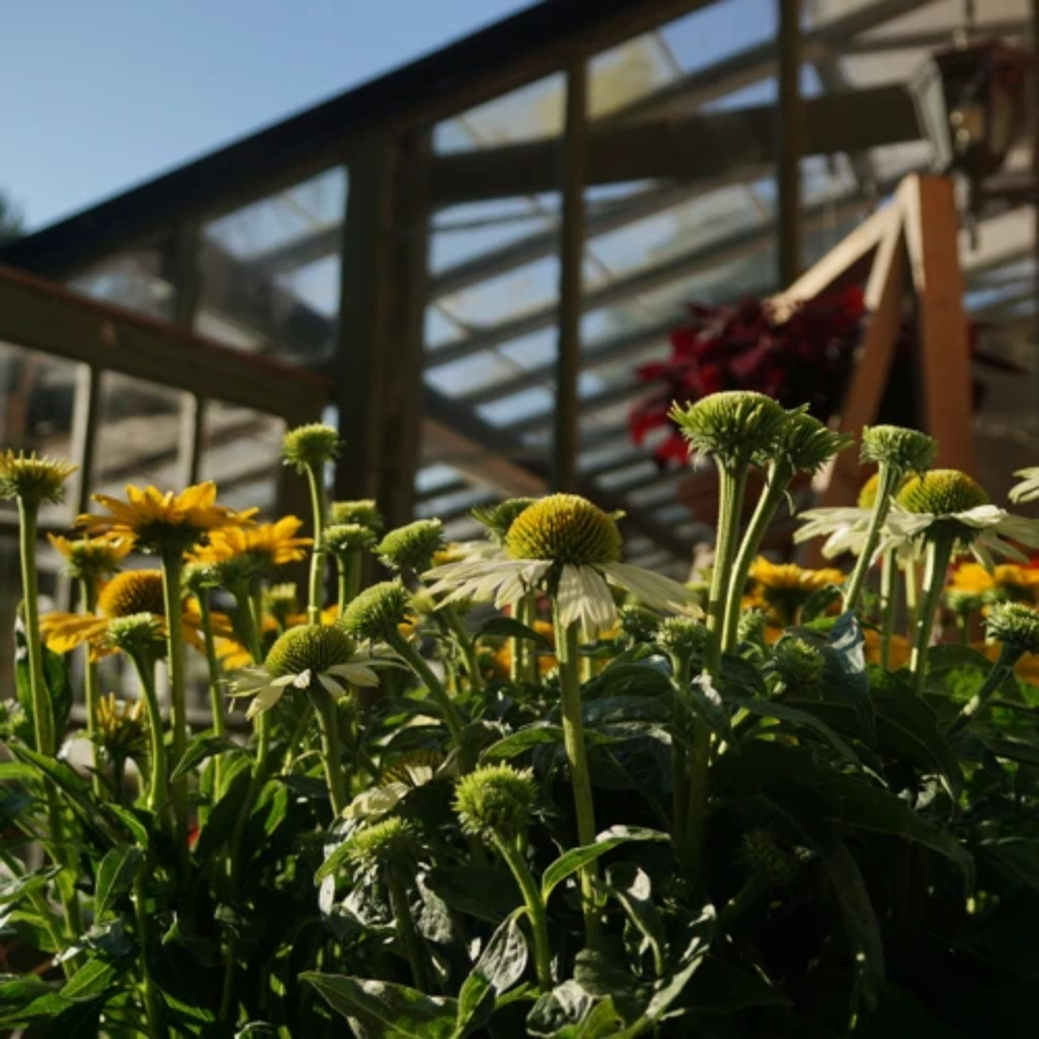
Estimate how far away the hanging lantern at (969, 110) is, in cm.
289.6
